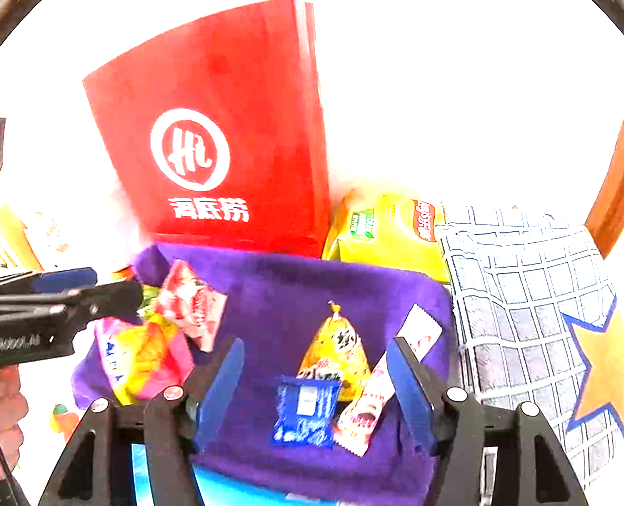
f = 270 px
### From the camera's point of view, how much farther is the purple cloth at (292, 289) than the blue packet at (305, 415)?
approximately 104 millimeters

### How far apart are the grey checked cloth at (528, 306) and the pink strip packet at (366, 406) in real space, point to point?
approximately 200 millimeters

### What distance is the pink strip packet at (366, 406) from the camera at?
approximately 170 millimeters

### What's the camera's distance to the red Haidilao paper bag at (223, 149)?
approximately 204 millimeters

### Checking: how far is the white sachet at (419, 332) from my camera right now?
approximately 189 millimeters

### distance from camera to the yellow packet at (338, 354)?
approximately 186 millimeters

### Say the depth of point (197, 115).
approximately 183 millimeters

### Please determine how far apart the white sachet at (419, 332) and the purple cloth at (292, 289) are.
approximately 138 millimeters

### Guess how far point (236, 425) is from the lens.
approximately 184 millimeters

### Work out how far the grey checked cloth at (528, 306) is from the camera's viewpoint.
approximately 210 millimeters

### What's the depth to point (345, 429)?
approximately 171 millimeters

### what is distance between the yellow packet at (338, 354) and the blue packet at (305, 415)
approximately 54 millimeters

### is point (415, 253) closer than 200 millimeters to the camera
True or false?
false

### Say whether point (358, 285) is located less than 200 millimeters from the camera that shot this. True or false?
false

